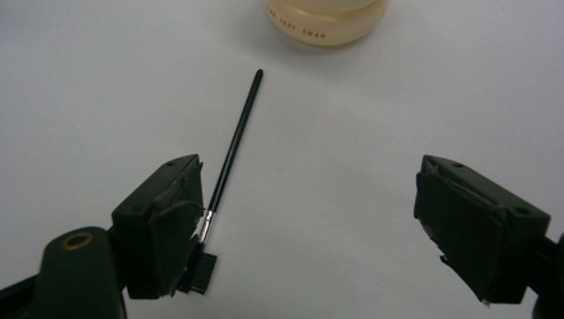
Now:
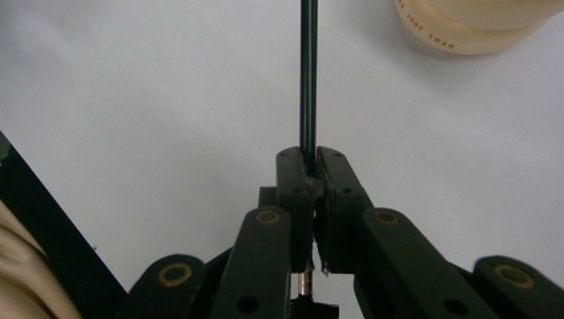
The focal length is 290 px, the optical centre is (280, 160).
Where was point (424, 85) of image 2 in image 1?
[315, 76]
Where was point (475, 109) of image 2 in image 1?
[364, 85]
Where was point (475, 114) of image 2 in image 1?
[365, 90]
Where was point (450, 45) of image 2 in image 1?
[322, 35]
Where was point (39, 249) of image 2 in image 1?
out of view
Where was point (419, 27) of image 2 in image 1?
[292, 27]
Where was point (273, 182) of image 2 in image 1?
hidden
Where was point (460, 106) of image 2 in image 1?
[351, 86]
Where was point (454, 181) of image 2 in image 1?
[368, 150]
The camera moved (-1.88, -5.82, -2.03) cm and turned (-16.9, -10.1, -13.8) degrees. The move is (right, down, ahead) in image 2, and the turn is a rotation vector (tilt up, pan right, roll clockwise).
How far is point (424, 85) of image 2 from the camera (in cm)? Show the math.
In image 1: (315, 76)
Lens distortion: small
Corrected for the turn = (315, 76) rotated by (16.9, 10.1, 13.8) degrees = (412, -14)
Disparity in y = -14 − 85 = -99 px
Pixels from centre = -14 − 160 = -174 px
Depth = (focal length × move down − pixels from centre × move ahead) ÷ disparity = (290 × (-5.82) − (-174) × (-2.03)) ÷ (-99) = (-1687.8 − 353.22) ÷ (-99) = -2041.02 ÷ (-99) = 20.6 cm
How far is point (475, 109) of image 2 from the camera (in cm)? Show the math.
In image 1: (364, 85)
Lens distortion: small
Corrected for the turn = (364, 85) rotated by (16.9, 10.1, 13.8) degrees = (469, 8)
Disparity in y = 8 − 109 = -101 px
Pixels from centre = 8 − 160 = -152 px
Depth = (focal length × move down − pixels from centre × move ahead) ÷ disparity = (290 × (-5.82) − (-152) × (-2.03)) ÷ (-101) = (-1687.8 − 308.56) ÷ (-101) = -1996.36 ÷ (-101) = 19.8 cm
